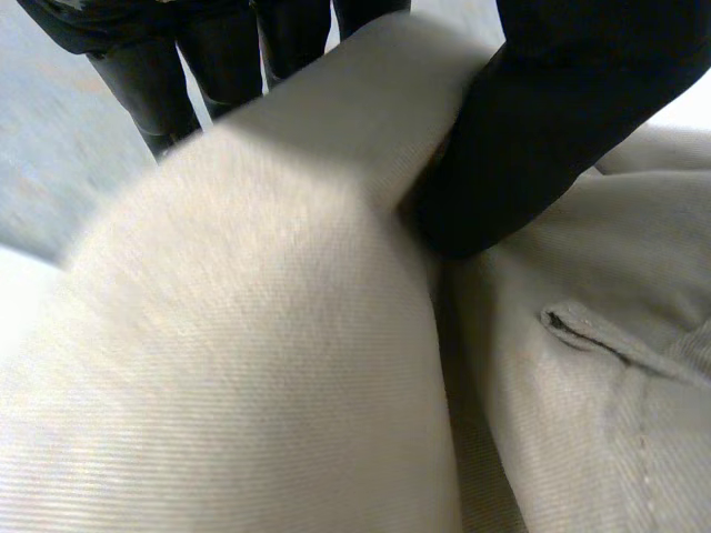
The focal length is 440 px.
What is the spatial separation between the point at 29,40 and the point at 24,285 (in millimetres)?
276

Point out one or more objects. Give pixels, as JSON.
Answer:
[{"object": "beige garment", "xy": [278, 365]}]

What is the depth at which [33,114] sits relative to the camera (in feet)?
1.627

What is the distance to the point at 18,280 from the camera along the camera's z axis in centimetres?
49.1

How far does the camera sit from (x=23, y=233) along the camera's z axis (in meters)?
0.514

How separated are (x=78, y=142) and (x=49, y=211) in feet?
0.293

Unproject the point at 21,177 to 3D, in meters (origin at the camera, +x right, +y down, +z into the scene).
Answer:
(-0.393, -0.109, 0.506)

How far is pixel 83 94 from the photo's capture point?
49.2cm

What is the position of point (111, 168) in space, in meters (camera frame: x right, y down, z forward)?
(-0.285, -0.119, 0.503)

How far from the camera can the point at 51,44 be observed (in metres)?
0.482

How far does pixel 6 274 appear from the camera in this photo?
49.0cm

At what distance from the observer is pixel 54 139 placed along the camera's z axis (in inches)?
19.66

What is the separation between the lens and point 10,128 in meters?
0.499
